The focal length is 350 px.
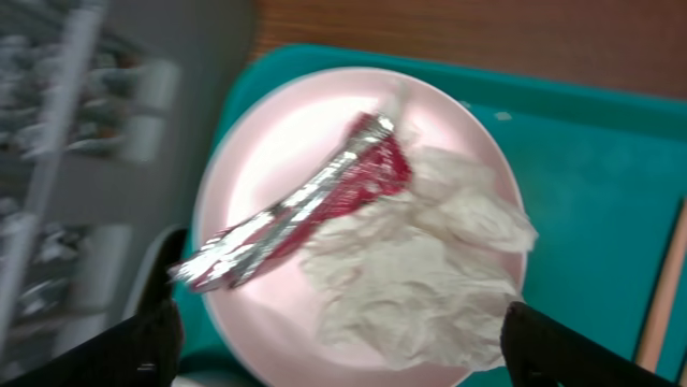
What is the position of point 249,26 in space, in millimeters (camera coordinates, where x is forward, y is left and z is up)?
(238, 62, 114)

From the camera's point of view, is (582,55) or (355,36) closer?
(582,55)

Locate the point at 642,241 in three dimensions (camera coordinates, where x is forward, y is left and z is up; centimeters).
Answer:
(16.4, -14.4, -2.3)

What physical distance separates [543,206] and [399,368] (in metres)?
0.113

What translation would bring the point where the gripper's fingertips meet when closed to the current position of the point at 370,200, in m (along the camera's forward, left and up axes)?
(0.090, -0.016, 0.030)

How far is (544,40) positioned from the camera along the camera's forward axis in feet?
0.615

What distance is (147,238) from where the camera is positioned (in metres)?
0.211

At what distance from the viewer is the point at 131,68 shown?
17.8cm

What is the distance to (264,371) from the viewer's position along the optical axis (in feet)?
0.657

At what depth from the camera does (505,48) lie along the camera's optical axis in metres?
0.193

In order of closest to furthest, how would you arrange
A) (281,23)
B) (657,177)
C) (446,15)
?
1. (657,177)
2. (446,15)
3. (281,23)

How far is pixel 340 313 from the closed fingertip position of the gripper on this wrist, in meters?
0.115

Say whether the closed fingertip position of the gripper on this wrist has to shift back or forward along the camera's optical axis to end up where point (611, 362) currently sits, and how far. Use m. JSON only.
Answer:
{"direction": "back", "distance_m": 0.034}

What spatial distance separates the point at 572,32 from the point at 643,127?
6.1cm

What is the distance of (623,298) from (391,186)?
0.401 feet

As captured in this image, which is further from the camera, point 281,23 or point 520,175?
point 281,23

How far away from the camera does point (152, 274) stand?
0.726 ft

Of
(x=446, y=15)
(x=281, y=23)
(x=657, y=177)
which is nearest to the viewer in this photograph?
(x=657, y=177)

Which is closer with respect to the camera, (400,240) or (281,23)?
(400,240)

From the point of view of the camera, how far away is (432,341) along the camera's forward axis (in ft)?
0.592

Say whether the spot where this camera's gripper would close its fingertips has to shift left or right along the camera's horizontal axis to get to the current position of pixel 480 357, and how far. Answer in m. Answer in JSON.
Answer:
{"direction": "right", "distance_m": 0.066}

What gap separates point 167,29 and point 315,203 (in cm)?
12.4

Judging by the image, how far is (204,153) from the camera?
233 mm

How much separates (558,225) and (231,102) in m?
0.207

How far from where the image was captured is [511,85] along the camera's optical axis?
0.590 feet

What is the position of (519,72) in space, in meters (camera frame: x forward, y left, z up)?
(0.188, -0.097, 0.065)

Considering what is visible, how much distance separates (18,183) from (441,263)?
0.680ft
